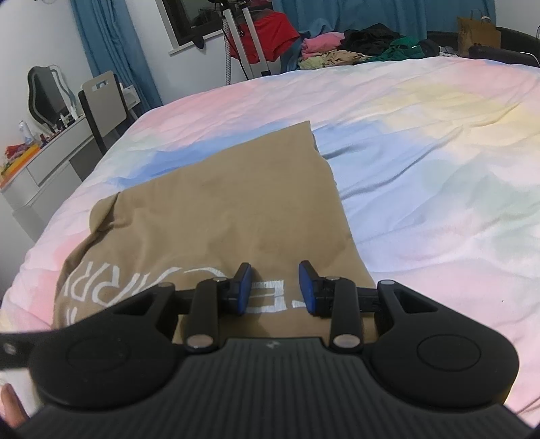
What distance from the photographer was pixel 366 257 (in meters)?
0.185

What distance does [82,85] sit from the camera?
900mm

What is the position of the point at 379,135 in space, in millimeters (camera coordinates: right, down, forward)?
(136, -95, 293)

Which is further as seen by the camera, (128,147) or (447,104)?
(128,147)

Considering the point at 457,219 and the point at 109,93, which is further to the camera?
the point at 109,93

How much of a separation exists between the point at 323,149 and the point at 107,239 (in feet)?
0.842

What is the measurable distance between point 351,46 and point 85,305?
141.1 centimetres

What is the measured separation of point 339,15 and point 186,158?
4.794 ft

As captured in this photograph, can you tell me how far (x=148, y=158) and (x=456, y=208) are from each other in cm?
48.5

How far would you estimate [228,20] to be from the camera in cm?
86.6

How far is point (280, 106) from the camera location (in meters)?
0.443

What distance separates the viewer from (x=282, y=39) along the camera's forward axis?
1.087 meters

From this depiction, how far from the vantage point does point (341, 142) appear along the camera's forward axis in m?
0.298

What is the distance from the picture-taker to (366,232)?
0.668 feet

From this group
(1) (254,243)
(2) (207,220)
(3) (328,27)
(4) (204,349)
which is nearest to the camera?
(4) (204,349)

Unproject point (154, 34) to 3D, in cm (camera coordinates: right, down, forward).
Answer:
(-89.3, -130.4, 136.7)

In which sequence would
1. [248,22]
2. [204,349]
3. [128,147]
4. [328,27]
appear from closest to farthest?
[204,349], [128,147], [248,22], [328,27]

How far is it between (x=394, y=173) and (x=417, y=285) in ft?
0.435

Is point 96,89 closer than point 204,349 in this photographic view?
No

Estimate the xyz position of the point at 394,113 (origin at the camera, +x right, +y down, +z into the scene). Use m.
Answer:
(0.183, -0.147, 0.329)

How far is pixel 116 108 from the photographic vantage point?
1221mm

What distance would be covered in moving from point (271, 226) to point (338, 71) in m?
0.527

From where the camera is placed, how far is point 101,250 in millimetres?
185
